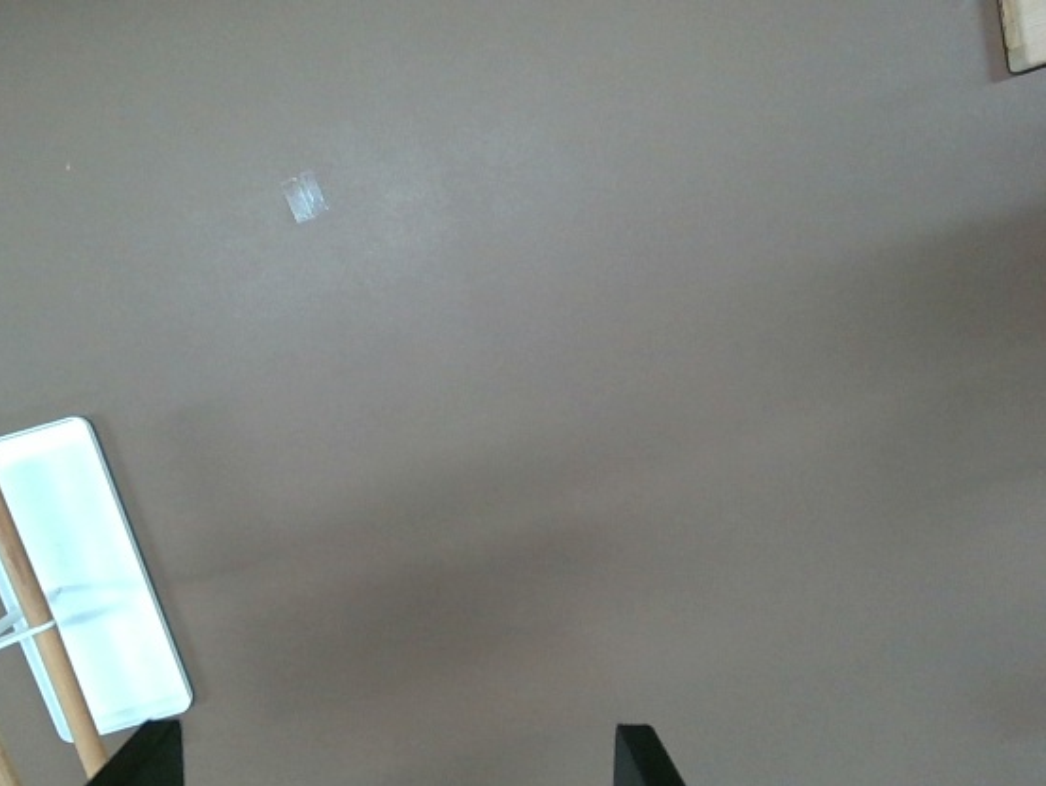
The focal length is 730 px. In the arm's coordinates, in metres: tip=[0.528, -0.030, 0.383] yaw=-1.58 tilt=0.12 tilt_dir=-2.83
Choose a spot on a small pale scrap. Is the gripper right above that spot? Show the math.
Small pale scrap: pixel (301, 189)
Going straight down, the gripper lands at: (413, 441)
Error right in the picture ≈ -0.072 m
Error up in the picture ≈ 0.178 m
Picture right, in the arm's axes = (cos(yaw), sin(yaw)) = (cos(-1.58), sin(-1.58)) = (-0.009, -1.000)
Picture up, in the arm's axes = (-sin(yaw), cos(yaw)) = (1.000, -0.009)
Move = error right · picture right + error up · picture up = -0.072 · (-0.009, -1.000) + 0.178 · (1.000, -0.009) = (0.179, 0.070) m
New position = tip + move = (0.528, -0.030) + (0.179, 0.070) = (0.707, 0.040) m
Distance to move = √(0.179² + 0.070²) = 0.192 m
Lined up (within 0.02 m)? 0.192 ≥ 0.02, so no
